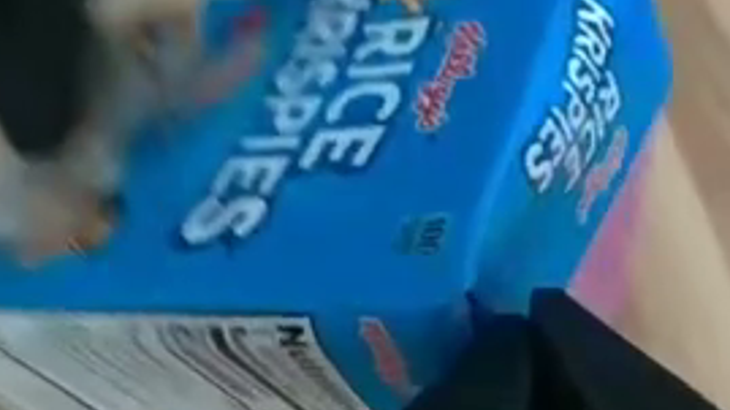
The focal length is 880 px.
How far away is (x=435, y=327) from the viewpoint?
98mm

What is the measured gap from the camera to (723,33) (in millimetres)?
252

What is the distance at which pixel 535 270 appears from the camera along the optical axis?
0.109m

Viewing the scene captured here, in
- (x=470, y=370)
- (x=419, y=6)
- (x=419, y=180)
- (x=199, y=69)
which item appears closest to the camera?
(x=470, y=370)

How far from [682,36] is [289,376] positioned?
182mm

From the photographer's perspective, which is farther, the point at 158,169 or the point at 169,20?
the point at 169,20

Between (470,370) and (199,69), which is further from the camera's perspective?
(199,69)

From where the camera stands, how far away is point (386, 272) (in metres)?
0.104

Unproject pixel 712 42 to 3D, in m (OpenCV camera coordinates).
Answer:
(0.102, -0.048, 0.249)

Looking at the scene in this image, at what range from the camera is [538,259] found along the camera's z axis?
10.9 centimetres

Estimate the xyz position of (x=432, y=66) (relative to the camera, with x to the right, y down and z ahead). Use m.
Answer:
(0.010, -0.020, 0.125)

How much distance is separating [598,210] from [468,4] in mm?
36

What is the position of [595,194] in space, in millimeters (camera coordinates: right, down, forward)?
(32, -2, 121)

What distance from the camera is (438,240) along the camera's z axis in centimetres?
10.3

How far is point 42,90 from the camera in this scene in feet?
0.534

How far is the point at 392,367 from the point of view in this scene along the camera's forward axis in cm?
10.7

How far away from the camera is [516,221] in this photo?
0.351 feet

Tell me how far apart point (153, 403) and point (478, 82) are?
72 mm

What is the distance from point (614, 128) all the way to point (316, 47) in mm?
50

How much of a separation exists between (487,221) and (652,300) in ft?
0.368

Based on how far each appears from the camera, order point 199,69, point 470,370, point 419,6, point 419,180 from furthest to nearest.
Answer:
point 199,69 → point 419,6 → point 419,180 → point 470,370

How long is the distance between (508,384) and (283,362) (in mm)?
43
